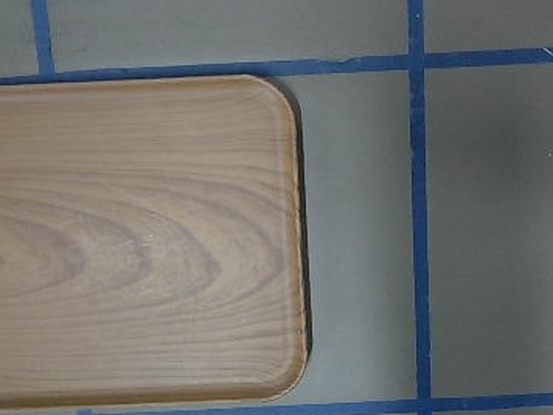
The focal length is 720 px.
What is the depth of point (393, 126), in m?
0.481
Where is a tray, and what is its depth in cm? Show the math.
Position in the image: (81, 244)
Edges: (60, 83), (75, 405)
Apparent size = √((75 - 60)² + (405 - 83)²) = 322 px
True size ≈ 22.5 cm
Distance from the camera = focal length · true size / apparent size = 720 · 22.5 / 322 = 50.3 cm
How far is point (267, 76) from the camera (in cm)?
47.5
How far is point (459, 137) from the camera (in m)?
0.482
